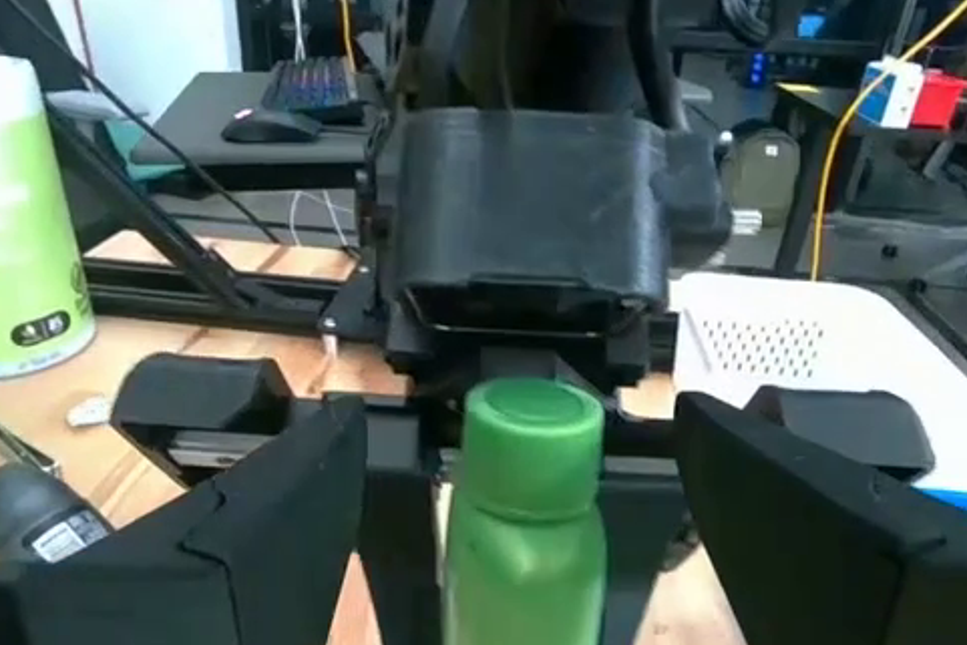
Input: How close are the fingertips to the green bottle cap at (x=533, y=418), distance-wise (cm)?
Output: About 0.7cm
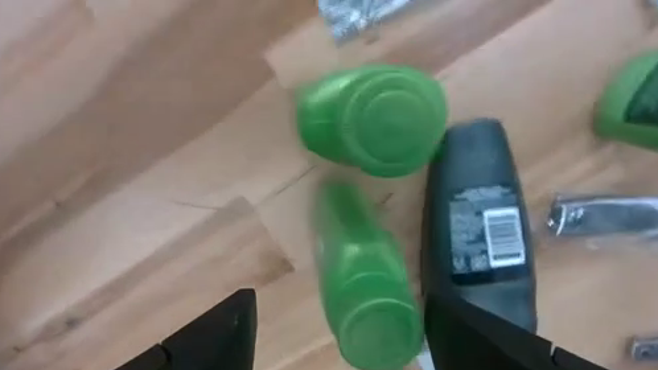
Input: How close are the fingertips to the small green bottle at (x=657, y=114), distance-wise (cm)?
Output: About 14.2cm
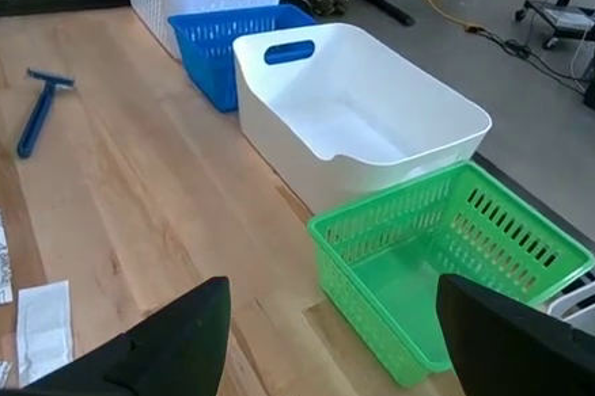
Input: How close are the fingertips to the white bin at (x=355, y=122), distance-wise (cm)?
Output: About 36.4cm
